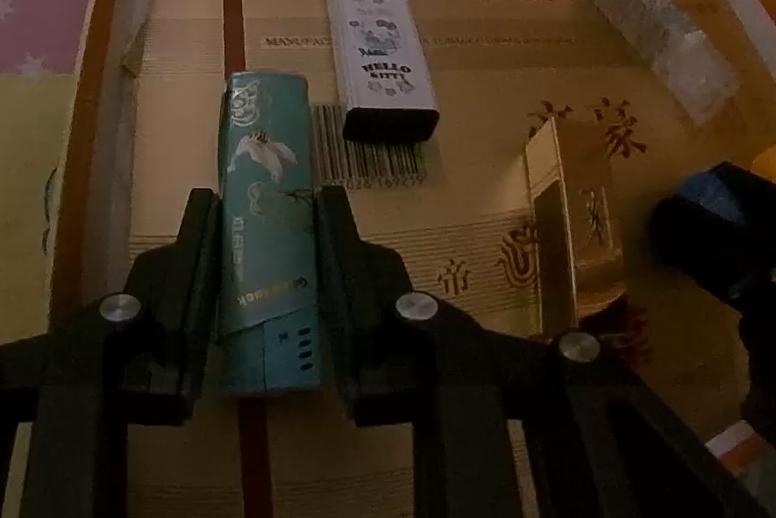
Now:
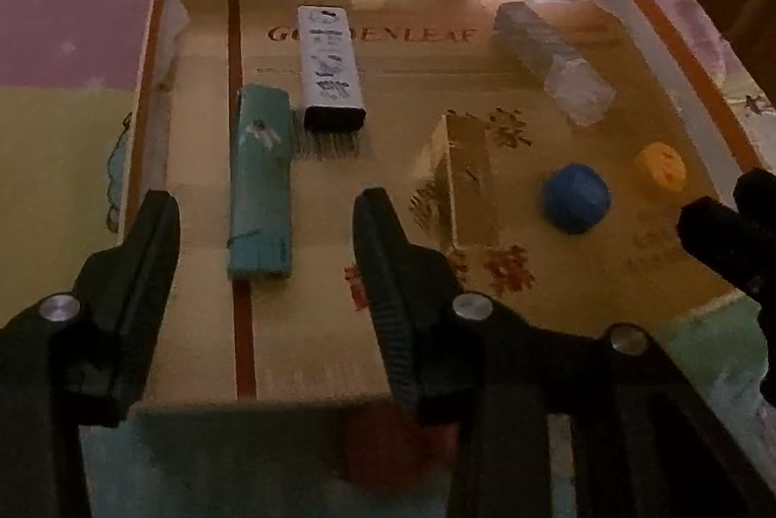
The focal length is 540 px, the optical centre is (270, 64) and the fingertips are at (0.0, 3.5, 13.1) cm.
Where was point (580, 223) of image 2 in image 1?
[708, 267]
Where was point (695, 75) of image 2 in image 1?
out of view
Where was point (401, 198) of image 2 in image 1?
[486, 246]
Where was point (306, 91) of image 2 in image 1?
[345, 80]
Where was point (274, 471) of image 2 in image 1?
out of view
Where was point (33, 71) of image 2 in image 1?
out of view
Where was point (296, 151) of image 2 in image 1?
[327, 177]
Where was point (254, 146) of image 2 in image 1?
[252, 174]
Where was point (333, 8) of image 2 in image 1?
out of view
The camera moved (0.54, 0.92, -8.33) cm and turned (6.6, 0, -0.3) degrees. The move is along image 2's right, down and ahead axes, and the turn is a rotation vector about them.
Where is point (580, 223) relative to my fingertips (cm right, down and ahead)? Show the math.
In image 1: (708, 267)
Lens distortion: too large to triangulate
Estimated depth: about 19.1 cm
Right of the camera: about 12.9 cm
Down from the camera: about 6.6 cm
From the fingertips = (right, down, depth) - fingertips = (12.9, 6.6, 19.1) - (0.0, 3.5, 13.1) = (12.9, 3.1, 6.0) cm
If I closed now, would that point be between the fingertips? no
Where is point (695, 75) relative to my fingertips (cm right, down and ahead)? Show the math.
In image 1: out of view, so can't triangulate
Estimated depth: about 24.0 cm
Right of the camera: about 24.5 cm
Down from the camera: about 0.7 cm
From the fingertips = (right, down, depth) - fingertips = (24.5, 0.7, 24.0) - (0.0, 3.5, 13.1) = (24.5, -2.8, 10.9) cm
If I closed now, would that point be between the fingertips? no
